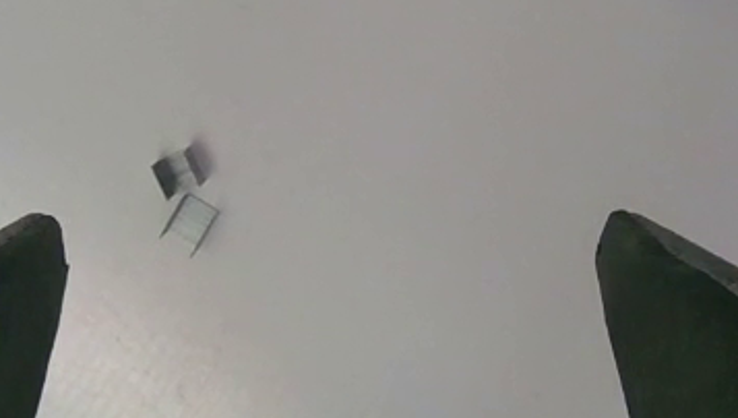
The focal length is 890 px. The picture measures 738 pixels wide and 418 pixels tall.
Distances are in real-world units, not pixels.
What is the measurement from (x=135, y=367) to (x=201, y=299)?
35 millimetres

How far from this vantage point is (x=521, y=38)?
285 mm

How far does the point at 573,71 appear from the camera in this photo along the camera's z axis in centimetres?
28.7

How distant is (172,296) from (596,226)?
0.145 m

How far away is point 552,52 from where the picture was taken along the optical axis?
0.286 m

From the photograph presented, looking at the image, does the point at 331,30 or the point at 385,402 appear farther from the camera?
the point at 385,402

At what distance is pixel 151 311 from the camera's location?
310mm

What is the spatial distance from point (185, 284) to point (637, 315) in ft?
0.663

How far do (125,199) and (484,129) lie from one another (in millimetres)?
123

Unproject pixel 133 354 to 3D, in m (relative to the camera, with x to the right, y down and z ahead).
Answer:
(-0.083, 0.050, 0.314)

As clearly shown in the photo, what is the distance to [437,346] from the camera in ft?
1.020

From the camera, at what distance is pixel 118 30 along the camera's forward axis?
28.6 cm

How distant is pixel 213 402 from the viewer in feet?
1.041

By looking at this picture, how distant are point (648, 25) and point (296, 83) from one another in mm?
115

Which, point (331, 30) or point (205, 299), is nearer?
point (331, 30)

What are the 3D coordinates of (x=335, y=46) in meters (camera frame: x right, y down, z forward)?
(-0.011, -0.053, 0.286)

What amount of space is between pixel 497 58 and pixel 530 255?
0.067 m

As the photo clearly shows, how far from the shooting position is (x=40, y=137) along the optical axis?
0.969 ft

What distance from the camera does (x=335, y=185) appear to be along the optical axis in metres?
0.297

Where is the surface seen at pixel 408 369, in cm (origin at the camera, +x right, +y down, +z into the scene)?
(1.3, 5.5, 31.3)
